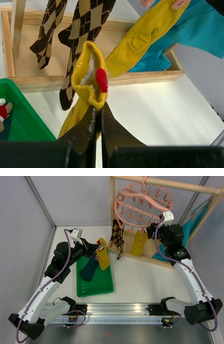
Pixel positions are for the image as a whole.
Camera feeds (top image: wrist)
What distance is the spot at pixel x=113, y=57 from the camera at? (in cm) 44.5 cm.
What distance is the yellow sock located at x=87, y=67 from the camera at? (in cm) 15.7 cm.
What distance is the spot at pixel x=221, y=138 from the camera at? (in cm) 71.3 cm.
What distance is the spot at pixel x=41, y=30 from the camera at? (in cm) 34.8 cm.
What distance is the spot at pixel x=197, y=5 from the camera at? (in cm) 48.9 cm.
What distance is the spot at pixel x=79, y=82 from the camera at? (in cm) 15.4 cm.
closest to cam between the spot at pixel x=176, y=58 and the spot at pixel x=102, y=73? The spot at pixel x=102, y=73.
